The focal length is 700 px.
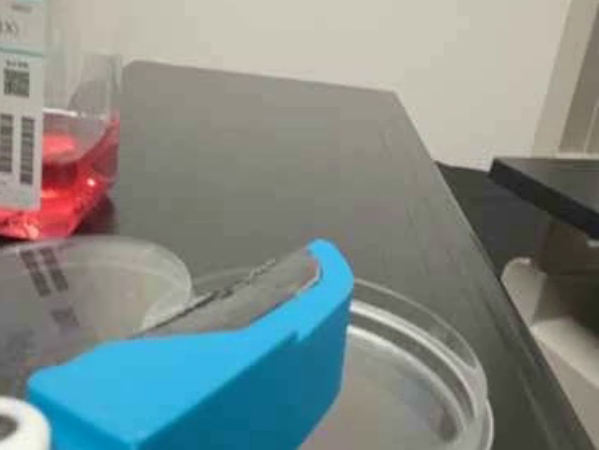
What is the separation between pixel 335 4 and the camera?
43.15 inches

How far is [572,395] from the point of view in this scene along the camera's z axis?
384mm

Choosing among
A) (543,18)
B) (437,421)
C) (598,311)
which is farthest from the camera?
(543,18)

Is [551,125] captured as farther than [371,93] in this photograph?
No

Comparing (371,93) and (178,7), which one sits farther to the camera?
(178,7)

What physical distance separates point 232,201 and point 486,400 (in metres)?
0.176

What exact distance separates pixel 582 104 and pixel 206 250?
267mm

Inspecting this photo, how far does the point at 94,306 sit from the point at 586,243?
0.291m

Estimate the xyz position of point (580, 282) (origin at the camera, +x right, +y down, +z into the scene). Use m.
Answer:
(0.156, 0.031, 0.414)

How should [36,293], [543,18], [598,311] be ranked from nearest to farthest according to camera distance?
[36,293] → [598,311] → [543,18]

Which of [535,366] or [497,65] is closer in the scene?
[535,366]

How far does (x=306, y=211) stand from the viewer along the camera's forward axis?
342 millimetres

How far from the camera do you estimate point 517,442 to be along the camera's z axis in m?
0.199

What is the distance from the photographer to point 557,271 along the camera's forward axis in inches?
16.09

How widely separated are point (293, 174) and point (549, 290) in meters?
0.156

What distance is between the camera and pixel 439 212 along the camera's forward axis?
36.4cm

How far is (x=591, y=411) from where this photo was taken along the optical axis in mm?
373

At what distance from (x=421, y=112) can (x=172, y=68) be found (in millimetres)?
593

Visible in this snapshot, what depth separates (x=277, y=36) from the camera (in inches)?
44.19

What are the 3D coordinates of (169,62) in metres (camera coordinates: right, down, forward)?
(-0.221, -0.276, 1.167)

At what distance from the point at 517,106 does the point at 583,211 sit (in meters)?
0.849

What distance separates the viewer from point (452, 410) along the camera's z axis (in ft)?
0.665

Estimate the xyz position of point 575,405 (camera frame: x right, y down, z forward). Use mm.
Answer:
(140, 91, 383)
